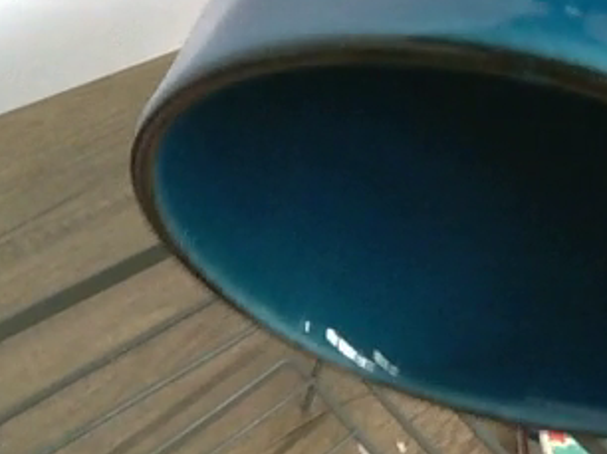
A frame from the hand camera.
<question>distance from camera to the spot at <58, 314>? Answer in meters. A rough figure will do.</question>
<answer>Its depth is about 0.38 meters.</answer>
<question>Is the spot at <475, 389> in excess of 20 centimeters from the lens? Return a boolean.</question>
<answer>false</answer>
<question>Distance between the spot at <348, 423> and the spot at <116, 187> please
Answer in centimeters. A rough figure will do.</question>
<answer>Straight line: 19 centimeters.</answer>
